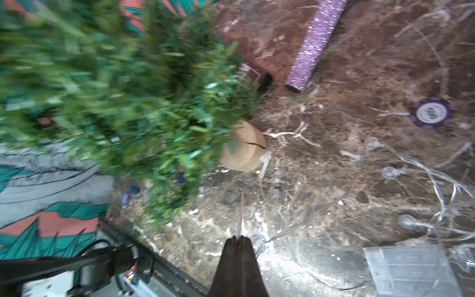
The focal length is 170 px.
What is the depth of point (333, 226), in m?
0.266
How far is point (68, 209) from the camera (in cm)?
61.8
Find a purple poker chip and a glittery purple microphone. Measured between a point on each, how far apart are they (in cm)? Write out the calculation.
Purple poker chip: pixel (429, 114), depth ≈ 22.6 cm
Glittery purple microphone: pixel (330, 9), depth ≈ 28.1 cm
Offset across the image ≈ 20.5 cm
Depth offset = 28.1 − 22.6 = 5.5 cm
Total distance = √(offset across the image² + depth offset²) = √(20.5² + 5.5²) = 21.2 cm
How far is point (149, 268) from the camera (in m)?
0.474
